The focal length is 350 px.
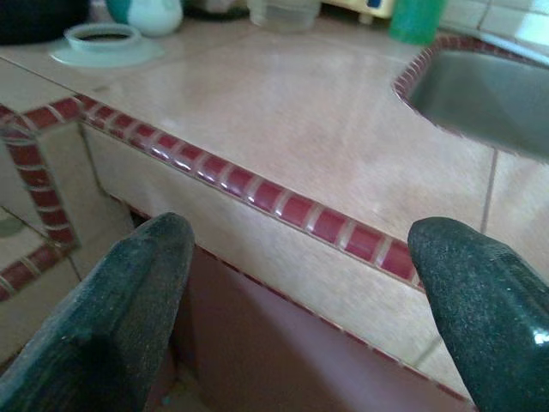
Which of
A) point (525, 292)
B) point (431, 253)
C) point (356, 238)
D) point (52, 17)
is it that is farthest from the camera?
point (52, 17)

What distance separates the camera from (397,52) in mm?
443

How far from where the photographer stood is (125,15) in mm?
364

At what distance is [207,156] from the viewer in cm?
23.5

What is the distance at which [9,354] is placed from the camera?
294 mm

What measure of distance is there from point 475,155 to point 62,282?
0.371 meters

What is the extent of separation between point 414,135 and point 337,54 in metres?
0.184

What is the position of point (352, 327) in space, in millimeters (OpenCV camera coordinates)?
(52, 84, 232)

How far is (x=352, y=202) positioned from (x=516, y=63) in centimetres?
47.2

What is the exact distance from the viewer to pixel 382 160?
25.2 centimetres

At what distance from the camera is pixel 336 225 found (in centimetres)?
20.1

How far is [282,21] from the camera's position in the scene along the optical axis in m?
0.445

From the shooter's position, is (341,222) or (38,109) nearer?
(341,222)

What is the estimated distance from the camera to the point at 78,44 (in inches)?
12.59

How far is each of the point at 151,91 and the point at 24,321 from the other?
0.225 meters

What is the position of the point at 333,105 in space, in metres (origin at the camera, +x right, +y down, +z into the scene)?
(0.052, -0.089, 0.313)

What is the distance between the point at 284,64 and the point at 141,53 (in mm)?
147

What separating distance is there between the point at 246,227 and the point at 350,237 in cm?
7.1

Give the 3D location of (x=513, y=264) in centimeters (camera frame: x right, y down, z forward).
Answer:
(4.8, 1.2, 6.9)

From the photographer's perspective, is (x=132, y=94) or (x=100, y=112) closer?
(x=100, y=112)

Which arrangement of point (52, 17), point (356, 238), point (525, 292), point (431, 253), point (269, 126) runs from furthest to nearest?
point (52, 17), point (269, 126), point (356, 238), point (431, 253), point (525, 292)

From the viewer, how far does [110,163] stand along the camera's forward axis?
276mm

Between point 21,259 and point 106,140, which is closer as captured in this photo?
point 106,140
